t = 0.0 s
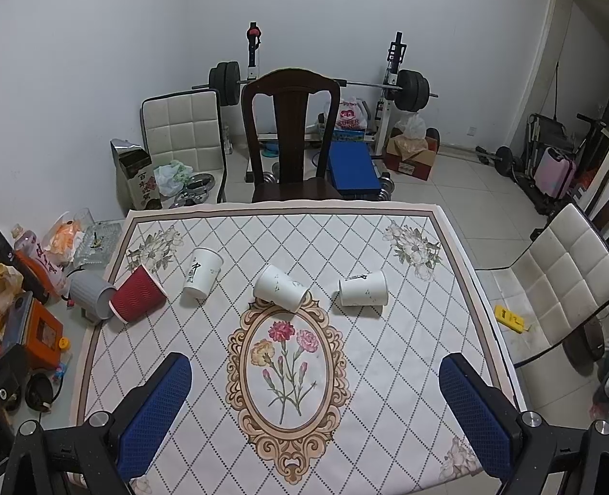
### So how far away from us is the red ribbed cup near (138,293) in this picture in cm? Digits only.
51.7

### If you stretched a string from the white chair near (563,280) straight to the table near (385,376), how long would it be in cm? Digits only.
87.7

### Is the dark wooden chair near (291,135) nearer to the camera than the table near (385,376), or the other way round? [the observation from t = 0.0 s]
table

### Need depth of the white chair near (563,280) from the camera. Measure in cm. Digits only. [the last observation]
78.6

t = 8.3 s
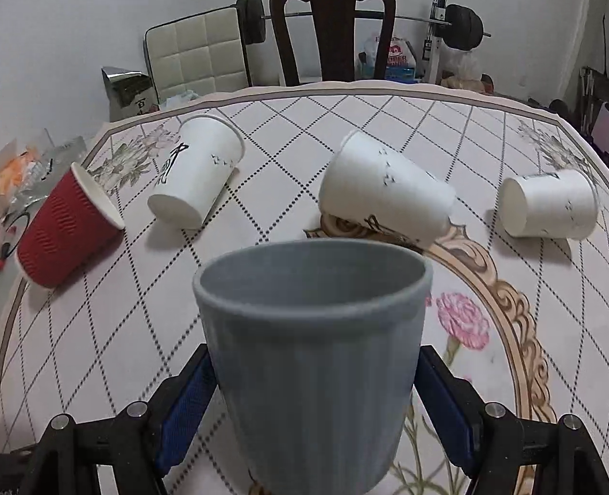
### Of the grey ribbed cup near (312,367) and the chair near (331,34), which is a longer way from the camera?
chair

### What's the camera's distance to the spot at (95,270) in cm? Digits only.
23.9

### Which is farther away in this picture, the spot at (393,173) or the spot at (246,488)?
spot at (393,173)

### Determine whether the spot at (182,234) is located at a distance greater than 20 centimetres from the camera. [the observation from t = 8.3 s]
Yes.

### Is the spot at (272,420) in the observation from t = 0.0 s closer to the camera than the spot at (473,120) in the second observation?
No.

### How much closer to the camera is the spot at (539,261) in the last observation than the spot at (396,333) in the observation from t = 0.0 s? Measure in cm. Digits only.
34.1

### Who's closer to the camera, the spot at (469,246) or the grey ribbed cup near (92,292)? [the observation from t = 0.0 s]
grey ribbed cup near (92,292)

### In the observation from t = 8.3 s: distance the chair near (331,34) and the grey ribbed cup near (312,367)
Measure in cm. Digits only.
108.0

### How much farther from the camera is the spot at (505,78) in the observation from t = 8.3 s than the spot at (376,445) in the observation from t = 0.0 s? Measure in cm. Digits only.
141.8

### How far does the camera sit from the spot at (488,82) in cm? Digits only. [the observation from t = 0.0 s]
206.9

